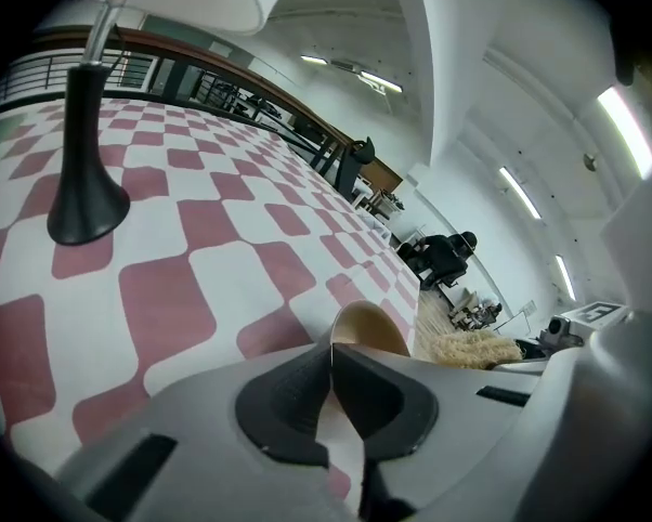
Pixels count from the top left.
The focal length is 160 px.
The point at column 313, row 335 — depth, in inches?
6.5 in from the camera.
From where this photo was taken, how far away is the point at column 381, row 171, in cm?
Estimated at 436.5 cm.
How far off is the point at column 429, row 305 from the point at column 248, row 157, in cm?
About 365.1 cm.
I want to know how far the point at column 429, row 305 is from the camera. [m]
It's about 2.936 m away.
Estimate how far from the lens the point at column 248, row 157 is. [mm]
371 mm from the camera.
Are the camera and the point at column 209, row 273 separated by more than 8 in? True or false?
False
